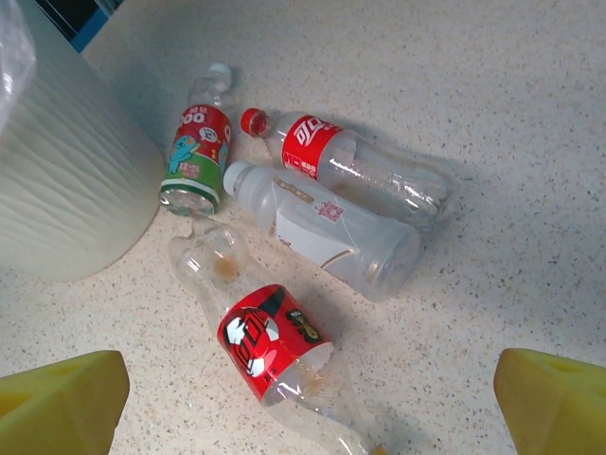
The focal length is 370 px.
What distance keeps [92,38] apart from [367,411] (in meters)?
0.80

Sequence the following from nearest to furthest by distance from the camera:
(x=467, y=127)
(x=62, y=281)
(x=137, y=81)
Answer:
(x=467, y=127), (x=62, y=281), (x=137, y=81)

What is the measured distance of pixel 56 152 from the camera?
0.31m

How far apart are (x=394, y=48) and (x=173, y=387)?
450 millimetres

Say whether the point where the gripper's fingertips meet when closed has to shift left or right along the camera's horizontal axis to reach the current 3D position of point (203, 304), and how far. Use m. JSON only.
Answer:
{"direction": "left", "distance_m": 0.086}

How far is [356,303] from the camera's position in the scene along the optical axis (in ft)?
1.08

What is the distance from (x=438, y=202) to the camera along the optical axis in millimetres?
315

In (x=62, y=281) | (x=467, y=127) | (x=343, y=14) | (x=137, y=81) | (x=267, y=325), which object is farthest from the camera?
(x=137, y=81)

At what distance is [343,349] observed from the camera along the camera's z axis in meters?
0.32

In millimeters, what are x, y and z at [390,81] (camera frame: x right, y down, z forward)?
(101, -174, 432)

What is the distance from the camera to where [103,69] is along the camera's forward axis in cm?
62.9

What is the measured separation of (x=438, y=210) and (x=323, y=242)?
4.16 inches

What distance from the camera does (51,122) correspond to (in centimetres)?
30.2

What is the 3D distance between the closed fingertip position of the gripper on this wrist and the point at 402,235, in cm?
20.2

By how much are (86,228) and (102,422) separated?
1.119 feet

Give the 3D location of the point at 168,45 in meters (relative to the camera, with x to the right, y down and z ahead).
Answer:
(-0.224, -0.304, 0.604)

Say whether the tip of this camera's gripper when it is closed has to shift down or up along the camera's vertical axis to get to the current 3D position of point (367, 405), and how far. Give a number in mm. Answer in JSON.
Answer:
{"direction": "down", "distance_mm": 102}

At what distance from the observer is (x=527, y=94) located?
37.3 centimetres

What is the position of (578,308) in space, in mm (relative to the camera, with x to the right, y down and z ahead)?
(208, 59, 279)

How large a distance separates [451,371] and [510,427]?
21.5cm

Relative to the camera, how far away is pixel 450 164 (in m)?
0.36

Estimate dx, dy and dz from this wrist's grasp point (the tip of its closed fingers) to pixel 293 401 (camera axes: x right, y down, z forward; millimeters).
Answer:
(-9, 87, 170)

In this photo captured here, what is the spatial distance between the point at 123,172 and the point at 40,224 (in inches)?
3.63

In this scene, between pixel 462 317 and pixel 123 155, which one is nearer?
pixel 462 317

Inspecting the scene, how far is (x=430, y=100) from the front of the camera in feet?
1.33

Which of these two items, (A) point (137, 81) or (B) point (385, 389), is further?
(A) point (137, 81)
